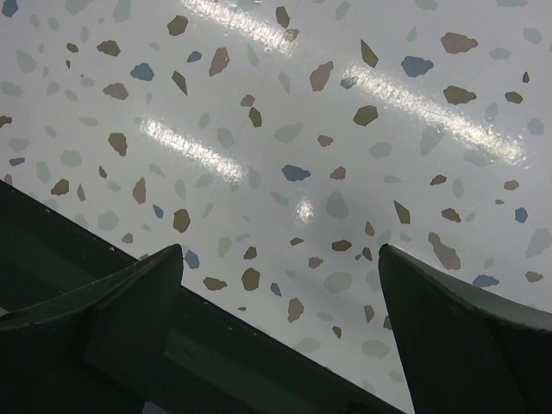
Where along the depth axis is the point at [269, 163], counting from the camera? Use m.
0.241
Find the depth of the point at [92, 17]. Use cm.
24.7
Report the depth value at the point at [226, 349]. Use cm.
27.3
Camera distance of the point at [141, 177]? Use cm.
26.3
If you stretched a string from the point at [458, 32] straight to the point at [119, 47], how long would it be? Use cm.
23.1
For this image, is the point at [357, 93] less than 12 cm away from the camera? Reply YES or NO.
NO.
